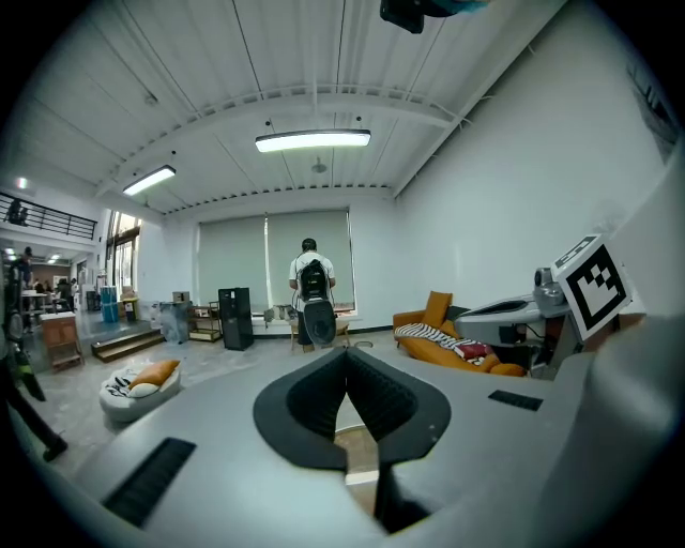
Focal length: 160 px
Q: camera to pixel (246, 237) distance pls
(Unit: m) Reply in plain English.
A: Roughly 3.13 m.
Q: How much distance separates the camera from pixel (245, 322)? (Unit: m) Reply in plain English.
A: Its depth is about 2.50 m.
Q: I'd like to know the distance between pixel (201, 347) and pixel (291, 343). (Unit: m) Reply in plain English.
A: I'd say 1.71 m.
